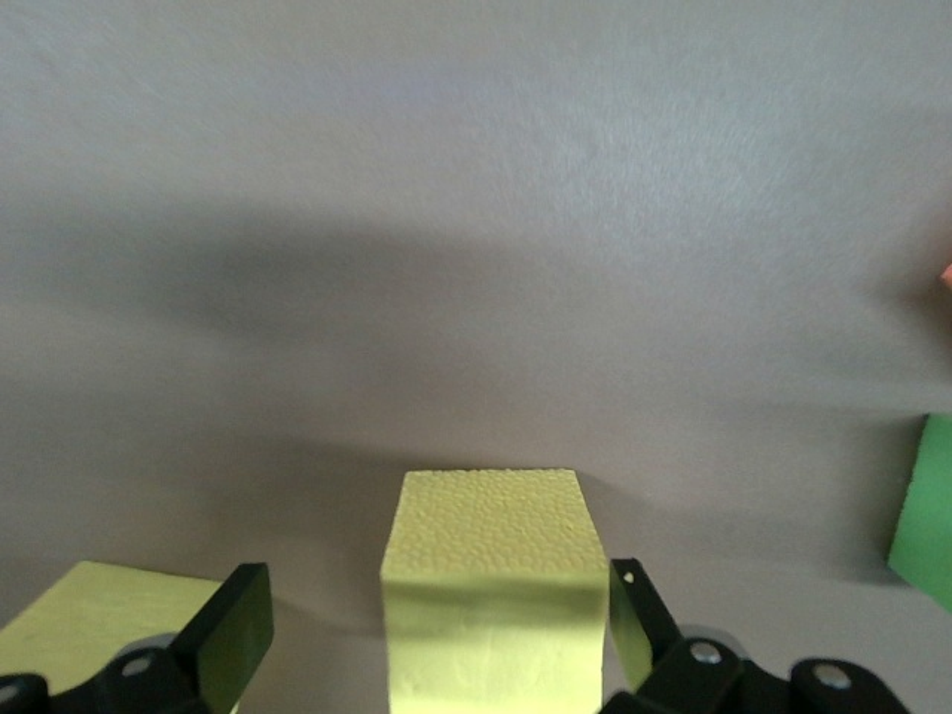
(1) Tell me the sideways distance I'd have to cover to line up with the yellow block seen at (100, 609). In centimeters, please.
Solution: Probably 11.8 centimeters left.
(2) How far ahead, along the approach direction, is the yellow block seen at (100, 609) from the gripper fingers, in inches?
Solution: 1.1 inches from the fingertips.
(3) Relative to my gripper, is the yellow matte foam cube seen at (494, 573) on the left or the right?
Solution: right
